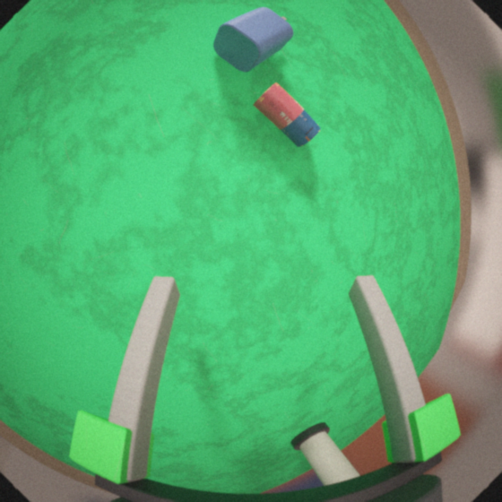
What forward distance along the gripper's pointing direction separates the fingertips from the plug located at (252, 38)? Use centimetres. Something like 8.2cm.
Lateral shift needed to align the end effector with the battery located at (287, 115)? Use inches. Estimate: 0.7in right.
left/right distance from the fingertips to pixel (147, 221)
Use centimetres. 8.2cm left, more or less.
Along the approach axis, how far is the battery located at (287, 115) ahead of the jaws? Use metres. Looks like 0.085m.
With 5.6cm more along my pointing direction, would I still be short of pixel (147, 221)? no
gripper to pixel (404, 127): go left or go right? Right for pixel (404, 127).
